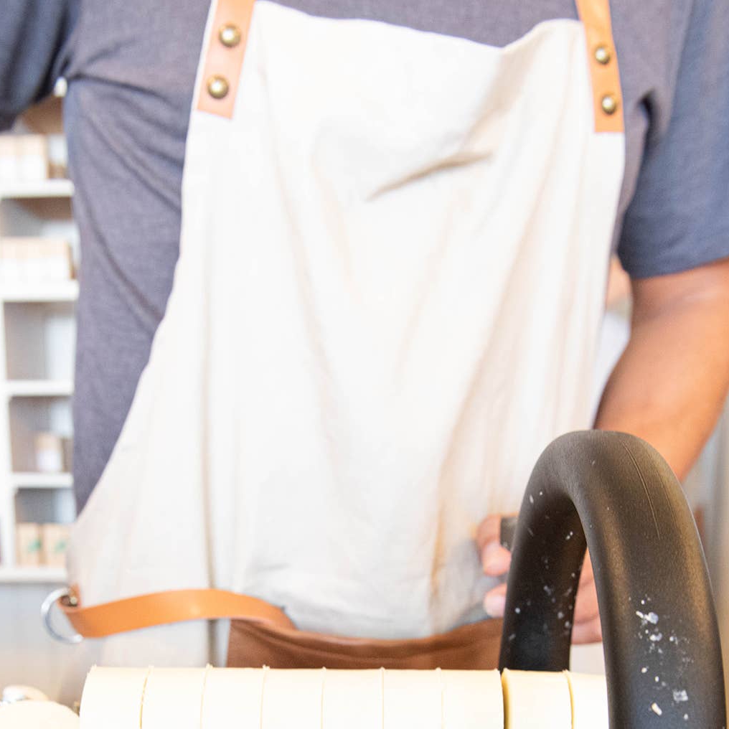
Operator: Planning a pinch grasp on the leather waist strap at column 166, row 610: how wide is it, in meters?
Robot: Just about 0.023 m.
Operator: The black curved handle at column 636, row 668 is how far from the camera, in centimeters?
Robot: 38.0 cm.
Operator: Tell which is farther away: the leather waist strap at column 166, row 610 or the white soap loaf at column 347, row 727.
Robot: The leather waist strap sits farther back.
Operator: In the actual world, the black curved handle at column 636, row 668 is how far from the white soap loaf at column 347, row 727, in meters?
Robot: Roughly 0.143 m.
